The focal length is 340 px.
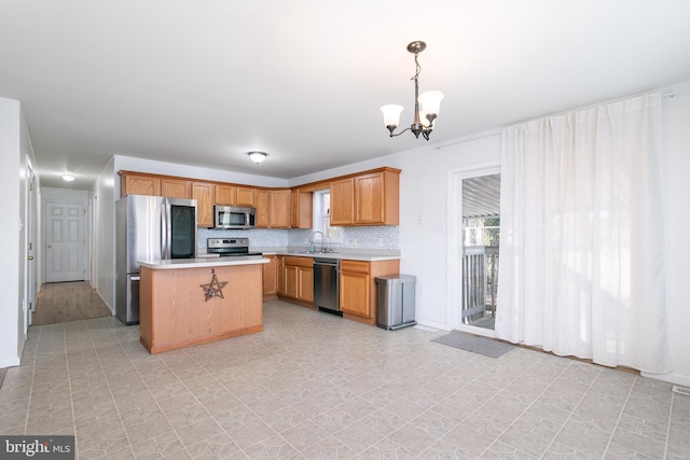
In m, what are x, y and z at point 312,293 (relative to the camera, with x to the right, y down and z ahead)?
(-0.54, 1.05, 5.56)

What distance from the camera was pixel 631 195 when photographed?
297 cm

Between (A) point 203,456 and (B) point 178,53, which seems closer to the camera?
(A) point 203,456

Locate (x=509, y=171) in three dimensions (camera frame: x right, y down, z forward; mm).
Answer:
(1848, -654, 3801)

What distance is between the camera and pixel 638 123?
294 centimetres

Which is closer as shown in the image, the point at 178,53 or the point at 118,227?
the point at 178,53

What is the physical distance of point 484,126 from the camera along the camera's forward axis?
3873 mm

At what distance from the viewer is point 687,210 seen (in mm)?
2754

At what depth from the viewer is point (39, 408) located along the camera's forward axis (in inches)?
91.7

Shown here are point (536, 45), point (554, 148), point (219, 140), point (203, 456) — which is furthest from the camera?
point (219, 140)

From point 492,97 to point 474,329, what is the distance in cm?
272

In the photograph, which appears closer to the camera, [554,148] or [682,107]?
[682,107]

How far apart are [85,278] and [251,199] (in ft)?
19.7

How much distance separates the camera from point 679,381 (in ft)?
9.02

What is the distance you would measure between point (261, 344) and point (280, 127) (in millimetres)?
2457

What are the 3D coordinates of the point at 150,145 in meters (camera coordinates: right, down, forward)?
(-2.66, -1.15, 4.63)

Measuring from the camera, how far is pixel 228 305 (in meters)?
3.95

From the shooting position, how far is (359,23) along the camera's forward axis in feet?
6.52

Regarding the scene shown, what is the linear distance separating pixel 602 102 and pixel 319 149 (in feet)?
10.6

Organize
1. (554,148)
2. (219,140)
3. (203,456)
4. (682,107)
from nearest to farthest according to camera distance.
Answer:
(203,456) < (682,107) < (554,148) < (219,140)

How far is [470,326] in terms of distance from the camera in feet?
14.1

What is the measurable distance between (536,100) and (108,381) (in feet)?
14.6

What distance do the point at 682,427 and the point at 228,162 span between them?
587 centimetres
